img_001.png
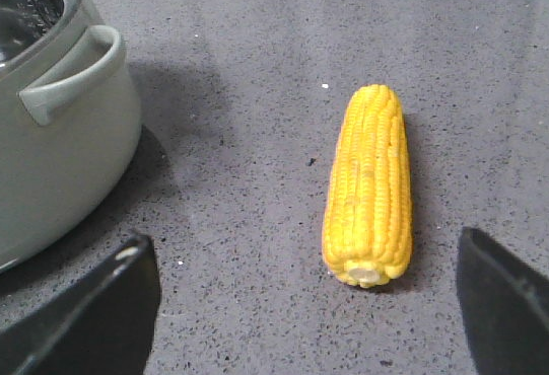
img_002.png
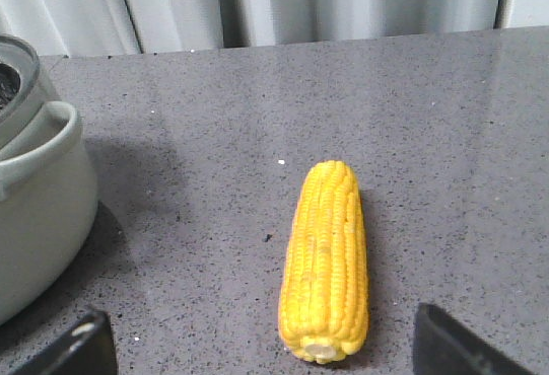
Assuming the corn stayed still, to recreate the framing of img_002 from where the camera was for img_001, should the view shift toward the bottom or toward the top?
toward the top
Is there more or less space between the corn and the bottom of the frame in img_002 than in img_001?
less
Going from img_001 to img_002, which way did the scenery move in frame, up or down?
down
